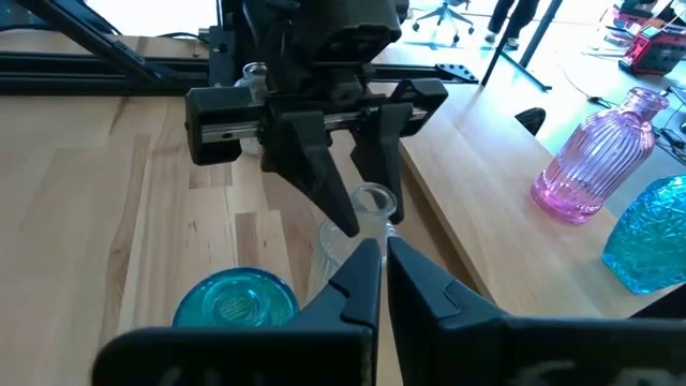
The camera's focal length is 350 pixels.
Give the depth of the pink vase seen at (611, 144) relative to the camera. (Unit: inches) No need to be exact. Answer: 12 in
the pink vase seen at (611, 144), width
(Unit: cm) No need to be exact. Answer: 6 cm
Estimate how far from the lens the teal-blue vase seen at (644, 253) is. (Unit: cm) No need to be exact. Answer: 28 cm
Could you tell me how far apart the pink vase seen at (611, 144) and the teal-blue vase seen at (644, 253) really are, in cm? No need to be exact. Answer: 10 cm
